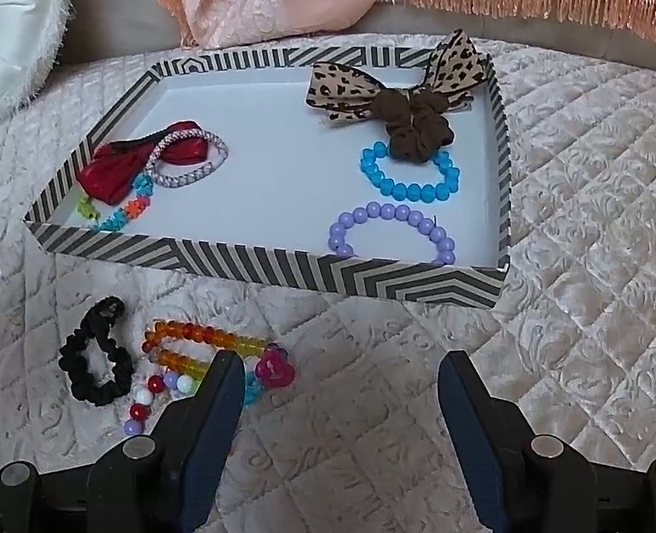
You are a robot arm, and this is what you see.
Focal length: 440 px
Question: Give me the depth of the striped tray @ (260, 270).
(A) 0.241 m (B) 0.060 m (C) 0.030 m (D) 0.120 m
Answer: A

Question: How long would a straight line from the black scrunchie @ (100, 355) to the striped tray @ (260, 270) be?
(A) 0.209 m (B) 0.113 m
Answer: B

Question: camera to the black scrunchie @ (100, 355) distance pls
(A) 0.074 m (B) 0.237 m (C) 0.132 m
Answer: B

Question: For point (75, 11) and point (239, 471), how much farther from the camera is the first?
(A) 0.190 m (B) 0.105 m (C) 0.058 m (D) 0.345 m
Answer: D

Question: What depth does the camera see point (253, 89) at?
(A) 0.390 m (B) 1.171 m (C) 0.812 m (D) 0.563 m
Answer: A

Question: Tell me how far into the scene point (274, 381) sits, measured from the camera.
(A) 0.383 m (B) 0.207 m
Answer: B

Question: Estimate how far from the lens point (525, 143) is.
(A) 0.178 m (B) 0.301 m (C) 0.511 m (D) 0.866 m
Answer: B

